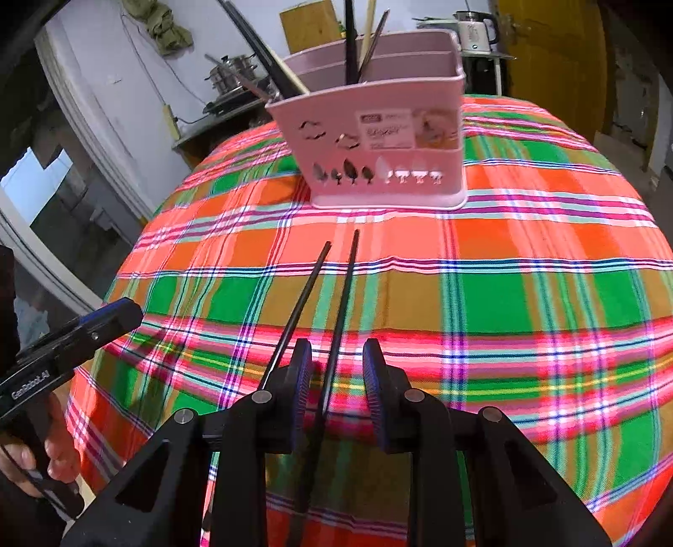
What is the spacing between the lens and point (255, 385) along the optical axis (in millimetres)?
154

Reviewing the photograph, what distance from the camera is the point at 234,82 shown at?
983 millimetres

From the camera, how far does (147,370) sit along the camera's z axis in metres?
0.185

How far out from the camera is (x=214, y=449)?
0.063 metres

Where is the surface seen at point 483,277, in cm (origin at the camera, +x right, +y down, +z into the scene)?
(9.6, -0.3, 14.8)

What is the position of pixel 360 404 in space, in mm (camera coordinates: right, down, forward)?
(14, 66, 129)

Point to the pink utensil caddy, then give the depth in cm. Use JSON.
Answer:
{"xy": [379, 139], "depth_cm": 16.5}

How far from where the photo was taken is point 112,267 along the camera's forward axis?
79.45 inches

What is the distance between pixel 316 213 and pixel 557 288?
0.207 metres

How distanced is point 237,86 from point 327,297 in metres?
1.414

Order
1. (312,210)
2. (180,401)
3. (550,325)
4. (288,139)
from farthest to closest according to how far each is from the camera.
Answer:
(312,210) → (288,139) → (180,401) → (550,325)

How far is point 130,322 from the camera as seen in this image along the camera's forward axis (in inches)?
5.21

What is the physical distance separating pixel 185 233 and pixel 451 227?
0.306 metres

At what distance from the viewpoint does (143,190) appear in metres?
1.003

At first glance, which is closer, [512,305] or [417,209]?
[512,305]

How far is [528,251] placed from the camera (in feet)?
0.477

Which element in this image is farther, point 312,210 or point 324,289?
point 312,210

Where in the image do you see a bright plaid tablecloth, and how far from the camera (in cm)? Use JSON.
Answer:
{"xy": [526, 303], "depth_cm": 12.8}

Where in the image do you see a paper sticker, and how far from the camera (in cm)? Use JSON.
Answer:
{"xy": [406, 128], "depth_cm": 15.0}

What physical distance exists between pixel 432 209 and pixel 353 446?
0.180m
